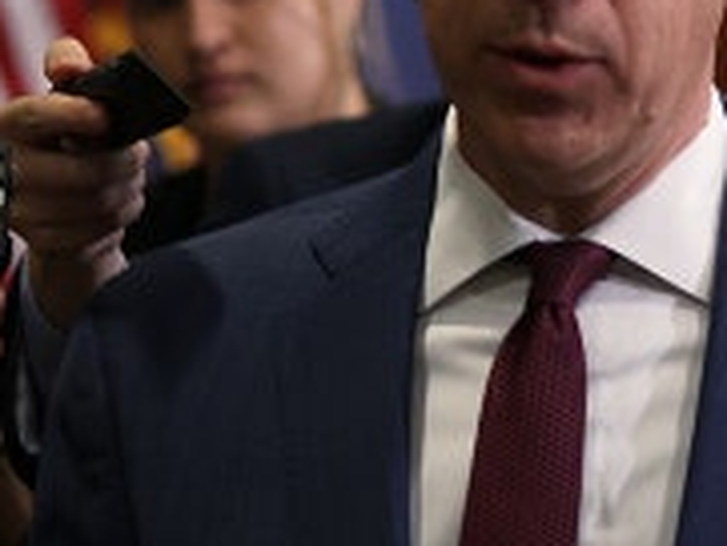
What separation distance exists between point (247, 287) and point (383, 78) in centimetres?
367

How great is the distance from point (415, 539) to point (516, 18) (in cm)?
36

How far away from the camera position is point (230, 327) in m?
2.35

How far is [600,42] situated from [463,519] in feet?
1.10

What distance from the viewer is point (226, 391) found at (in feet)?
7.58

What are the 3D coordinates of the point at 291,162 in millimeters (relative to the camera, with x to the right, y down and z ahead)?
(-64, -97, 3083)

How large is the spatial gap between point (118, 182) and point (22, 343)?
0.22 metres

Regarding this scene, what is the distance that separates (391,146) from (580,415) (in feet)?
2.77

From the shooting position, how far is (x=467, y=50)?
2.34 m

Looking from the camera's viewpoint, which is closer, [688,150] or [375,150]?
[688,150]

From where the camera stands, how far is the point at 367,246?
7.75 feet

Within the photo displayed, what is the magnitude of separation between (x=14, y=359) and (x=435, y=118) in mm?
477

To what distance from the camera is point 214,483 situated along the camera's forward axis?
227cm

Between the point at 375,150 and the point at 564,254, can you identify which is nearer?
the point at 564,254

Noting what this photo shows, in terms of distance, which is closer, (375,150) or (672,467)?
(672,467)

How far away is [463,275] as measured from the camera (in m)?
2.34

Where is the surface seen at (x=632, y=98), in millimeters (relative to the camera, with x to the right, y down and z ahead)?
(179, -116, 2336)

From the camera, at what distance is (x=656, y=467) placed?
2264mm

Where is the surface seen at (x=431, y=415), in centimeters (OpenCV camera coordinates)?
(4, 9, 230)

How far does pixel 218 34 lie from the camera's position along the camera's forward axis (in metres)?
4.32

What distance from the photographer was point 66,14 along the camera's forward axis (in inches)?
226
